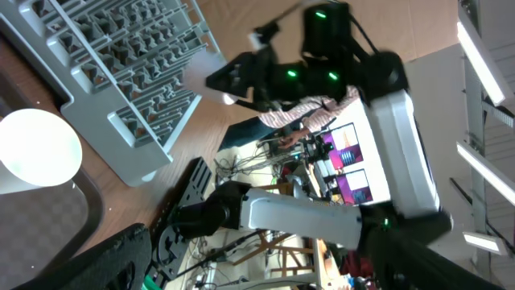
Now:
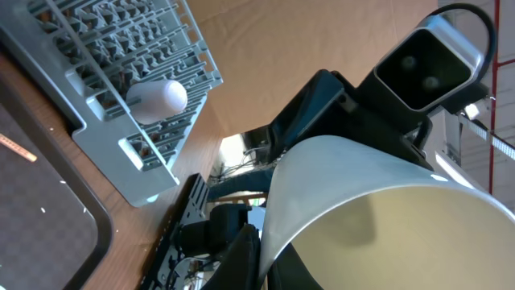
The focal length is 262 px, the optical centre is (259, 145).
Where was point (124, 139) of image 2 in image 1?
[113, 114]
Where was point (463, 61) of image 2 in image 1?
moved
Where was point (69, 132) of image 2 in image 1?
[57, 106]
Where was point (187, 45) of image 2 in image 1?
[188, 26]
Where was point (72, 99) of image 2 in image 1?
[57, 71]
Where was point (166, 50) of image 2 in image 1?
[166, 31]
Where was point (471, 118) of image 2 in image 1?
[495, 104]
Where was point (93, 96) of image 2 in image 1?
[78, 67]
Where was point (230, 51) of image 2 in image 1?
[234, 33]
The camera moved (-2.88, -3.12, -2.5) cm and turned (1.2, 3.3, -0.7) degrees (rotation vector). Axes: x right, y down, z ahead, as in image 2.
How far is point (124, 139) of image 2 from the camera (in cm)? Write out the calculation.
In image 1: (113, 114)
Lens distortion: small
Corrected for the turn = (113, 114) rotated by (-1.2, -3.3, 0.7) degrees = (93, 117)
Disparity in x = 93 − 124 = -31 px
Pixels from centre = 93 − 259 = -166 px
Depth = (focal length × move right − pixels from centre × move ahead) ÷ disparity = (262 × (-2.88) − (-166) × (-2.5)) ÷ (-31) = (-754.56 − 415) ÷ (-31) = -1169.56 ÷ (-31) = 37.7 cm
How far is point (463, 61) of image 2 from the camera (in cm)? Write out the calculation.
In image 1: it moved, so can't triangulate
Depth by eye ≈ 14.2 cm
